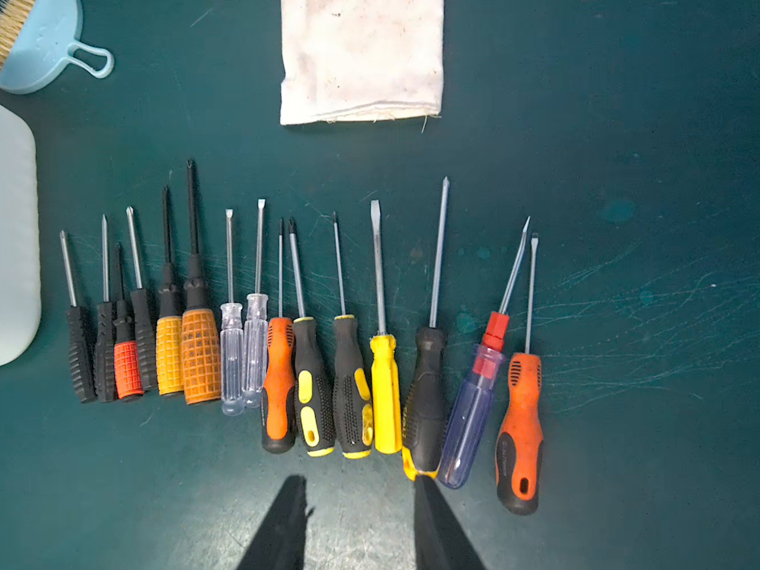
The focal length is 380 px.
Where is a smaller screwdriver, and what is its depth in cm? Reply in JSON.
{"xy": [75, 316], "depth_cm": 31.9}
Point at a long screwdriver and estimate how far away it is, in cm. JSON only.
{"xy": [470, 411], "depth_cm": 23.5}
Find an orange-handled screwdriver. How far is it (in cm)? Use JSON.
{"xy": [277, 399], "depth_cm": 25.6}
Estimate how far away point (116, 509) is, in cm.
29.5
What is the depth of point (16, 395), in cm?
33.1
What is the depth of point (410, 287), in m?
0.27
